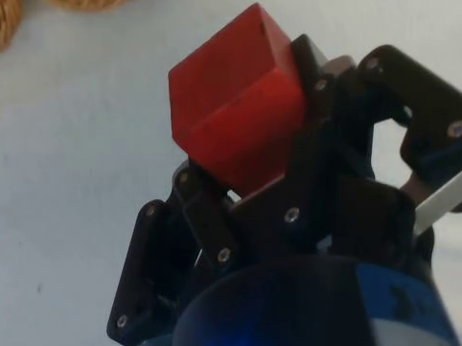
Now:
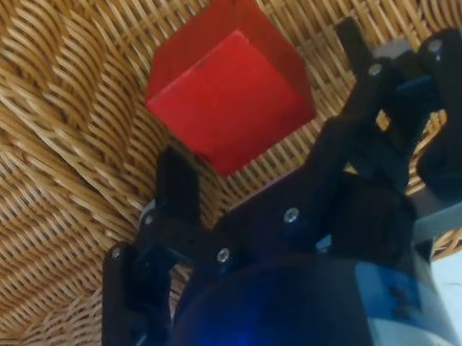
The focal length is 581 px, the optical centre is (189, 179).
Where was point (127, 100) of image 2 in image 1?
out of view
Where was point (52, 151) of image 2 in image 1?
out of view
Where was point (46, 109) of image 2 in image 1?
out of view
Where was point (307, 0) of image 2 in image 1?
out of view
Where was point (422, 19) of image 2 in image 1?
out of view
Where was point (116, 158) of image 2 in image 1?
out of view
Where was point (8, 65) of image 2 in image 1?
out of view
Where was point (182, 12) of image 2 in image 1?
out of view
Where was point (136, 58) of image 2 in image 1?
out of view
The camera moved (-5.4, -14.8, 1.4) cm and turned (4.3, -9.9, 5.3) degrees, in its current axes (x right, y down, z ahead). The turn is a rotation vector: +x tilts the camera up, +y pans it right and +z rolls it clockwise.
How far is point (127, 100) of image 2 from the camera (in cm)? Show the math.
Same point in image 1: out of view, so can't triangulate
Depth ~ 28.0 cm
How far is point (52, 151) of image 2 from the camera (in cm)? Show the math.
Same point in image 1: out of view, so can't triangulate
Depth ~ 25.4 cm
